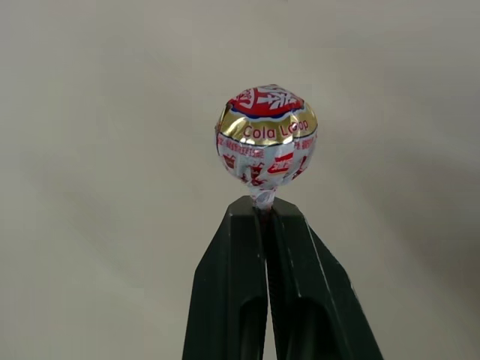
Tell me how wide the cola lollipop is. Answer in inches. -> 1.1 inches
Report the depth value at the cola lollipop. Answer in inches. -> 3.0 inches
